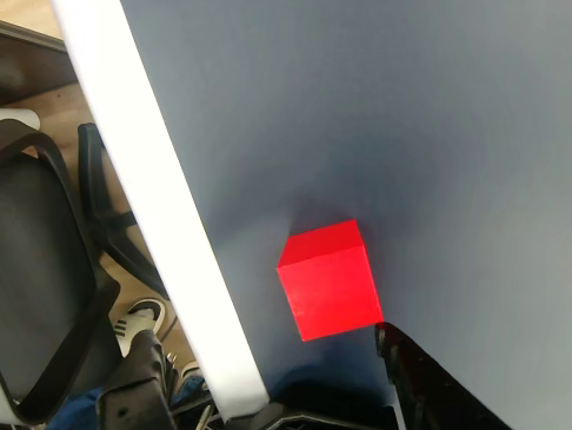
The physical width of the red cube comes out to 3.5 centimetres.
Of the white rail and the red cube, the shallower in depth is the red cube.
